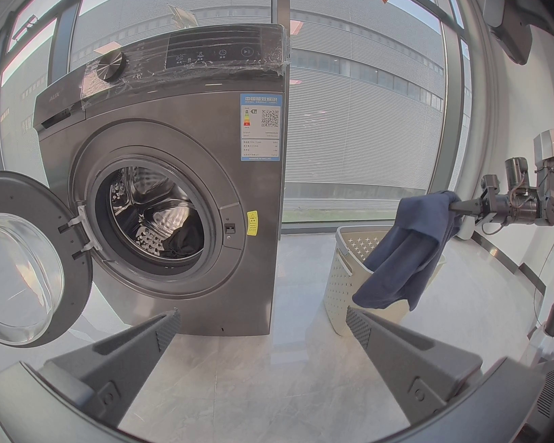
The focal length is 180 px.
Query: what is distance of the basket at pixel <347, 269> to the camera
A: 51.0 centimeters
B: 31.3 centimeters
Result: A
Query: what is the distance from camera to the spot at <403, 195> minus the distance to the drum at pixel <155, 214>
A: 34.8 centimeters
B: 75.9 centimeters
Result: B
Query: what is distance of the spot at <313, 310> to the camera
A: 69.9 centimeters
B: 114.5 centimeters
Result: A
